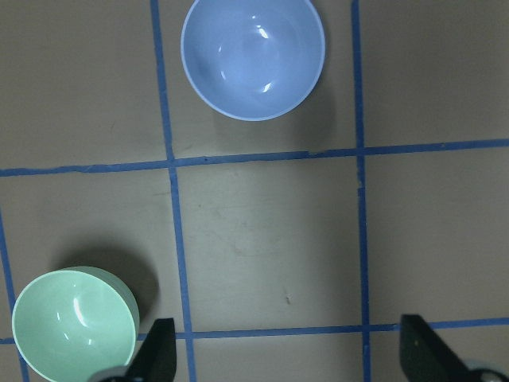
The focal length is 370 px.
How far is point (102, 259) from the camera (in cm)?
50.5
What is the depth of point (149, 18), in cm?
44.9
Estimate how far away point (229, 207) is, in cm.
48.7
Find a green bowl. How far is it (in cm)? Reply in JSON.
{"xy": [76, 314], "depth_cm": 50.2}
